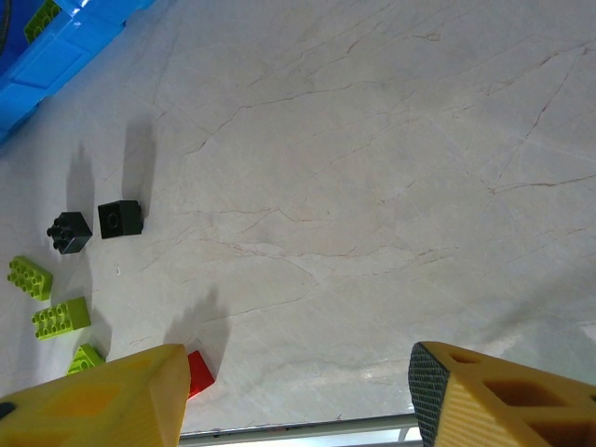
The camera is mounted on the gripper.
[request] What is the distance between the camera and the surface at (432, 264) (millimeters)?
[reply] Around 231 millimeters.
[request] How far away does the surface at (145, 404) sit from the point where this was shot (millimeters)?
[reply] Around 68 millimeters.
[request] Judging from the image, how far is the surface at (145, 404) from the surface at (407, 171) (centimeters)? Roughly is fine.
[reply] Around 21 centimeters.
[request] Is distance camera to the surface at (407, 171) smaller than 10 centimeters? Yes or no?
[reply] No.
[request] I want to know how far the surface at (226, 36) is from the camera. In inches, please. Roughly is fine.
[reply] Around 11 inches.
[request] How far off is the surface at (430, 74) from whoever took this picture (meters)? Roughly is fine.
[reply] Around 0.23 meters.
